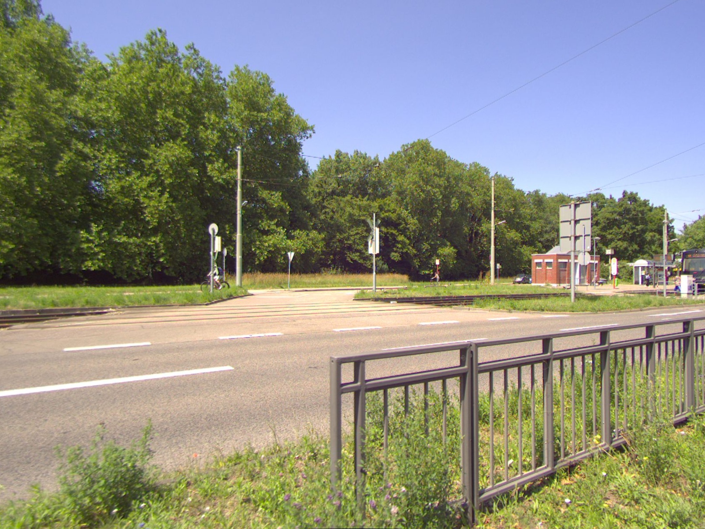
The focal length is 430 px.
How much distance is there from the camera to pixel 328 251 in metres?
62.0

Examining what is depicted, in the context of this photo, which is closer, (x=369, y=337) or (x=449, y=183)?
(x=369, y=337)

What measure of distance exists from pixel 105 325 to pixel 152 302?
6.81 m

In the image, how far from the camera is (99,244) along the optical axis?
107 feet

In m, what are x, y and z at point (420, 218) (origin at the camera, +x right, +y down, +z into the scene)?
(10.47, -6.70, 66.56)

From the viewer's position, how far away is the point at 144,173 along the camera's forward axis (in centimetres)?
3470

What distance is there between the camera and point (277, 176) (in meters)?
48.4

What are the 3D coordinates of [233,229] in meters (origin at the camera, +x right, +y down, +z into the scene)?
(-10.88, -3.06, 39.92)

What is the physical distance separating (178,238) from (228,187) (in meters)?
11.1

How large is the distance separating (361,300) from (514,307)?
255 inches

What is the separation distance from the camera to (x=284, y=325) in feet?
38.3

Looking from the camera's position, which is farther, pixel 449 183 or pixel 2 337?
pixel 449 183

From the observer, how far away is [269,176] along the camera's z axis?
47.4m

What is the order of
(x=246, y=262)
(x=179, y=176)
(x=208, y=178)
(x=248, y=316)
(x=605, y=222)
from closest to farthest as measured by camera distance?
(x=248, y=316) → (x=179, y=176) → (x=246, y=262) → (x=208, y=178) → (x=605, y=222)

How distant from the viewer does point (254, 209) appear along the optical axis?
4655 cm

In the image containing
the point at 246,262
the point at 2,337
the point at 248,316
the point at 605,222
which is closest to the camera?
the point at 2,337

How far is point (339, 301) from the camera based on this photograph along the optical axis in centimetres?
1910

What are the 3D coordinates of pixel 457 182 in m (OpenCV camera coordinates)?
(19.40, -14.57, 79.64)

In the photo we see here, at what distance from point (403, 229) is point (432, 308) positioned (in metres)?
48.1

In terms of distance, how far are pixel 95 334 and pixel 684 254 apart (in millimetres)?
42434

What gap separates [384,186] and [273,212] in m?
28.0

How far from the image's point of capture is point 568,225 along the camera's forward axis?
19.4 meters

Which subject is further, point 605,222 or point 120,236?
point 605,222
